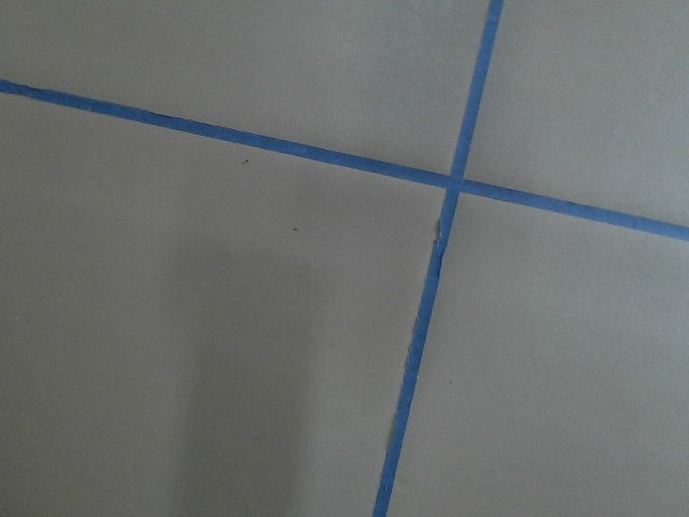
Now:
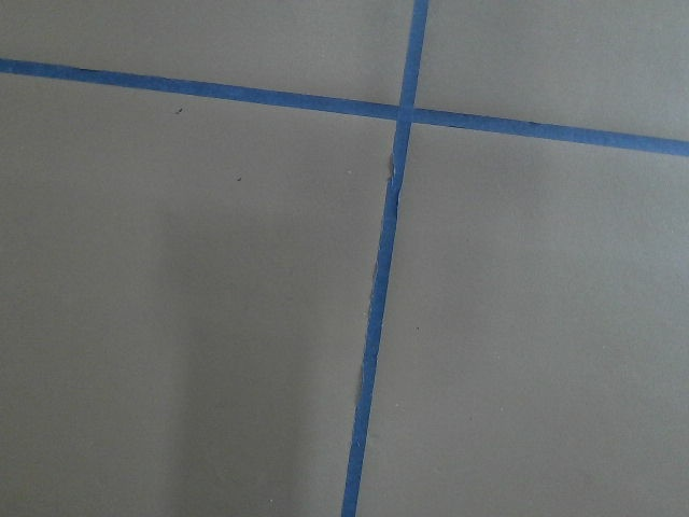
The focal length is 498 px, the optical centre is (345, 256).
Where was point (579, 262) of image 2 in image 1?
[604, 333]
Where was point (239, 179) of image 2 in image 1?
[295, 229]
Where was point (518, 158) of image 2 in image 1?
[554, 233]
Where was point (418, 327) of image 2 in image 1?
[450, 382]
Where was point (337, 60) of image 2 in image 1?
[396, 129]
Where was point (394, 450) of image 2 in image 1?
[419, 496]
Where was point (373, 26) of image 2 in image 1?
[431, 101]
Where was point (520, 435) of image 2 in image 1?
[538, 491]
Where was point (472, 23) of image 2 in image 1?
[521, 106]
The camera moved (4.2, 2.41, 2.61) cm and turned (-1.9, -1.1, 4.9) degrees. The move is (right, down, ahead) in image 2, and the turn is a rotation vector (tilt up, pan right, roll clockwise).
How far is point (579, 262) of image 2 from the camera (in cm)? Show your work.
Match in image 1: (604, 333)
Lens distortion: small
Without the rotation = (604, 333) rotated by (1.9, 1.1, -4.9) degrees = (620, 294)
Disparity in x = 620 - 579 = 41 px
Pixels from centre = 620 - 345 = 275 px
Depth = (focal length * move right - pixels from centre * move ahead) / disparity = (498 * 4.2 - 275 * 2.61) / 41 = (2091.6 - 717.75) / 41 = 1373.85 / 41 = 33.5 cm
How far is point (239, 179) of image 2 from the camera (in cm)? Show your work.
Match in image 1: (295, 229)
Lens distortion: small
Without the rotation = (295, 229) rotated by (1.9, 1.1, -4.9) degrees = (302, 216)
Disparity in x = 302 - 239 = 63 px
Pixels from centre = 302 - 345 = -43 px
Depth = (focal length * move right - pixels from centre * move ahead) / disparity = (498 * 4.2 - (-43) * 2.61) / 63 = (2091.6 - (-112.23)) / 63 = 2203.83 / 63 = 35.0 cm
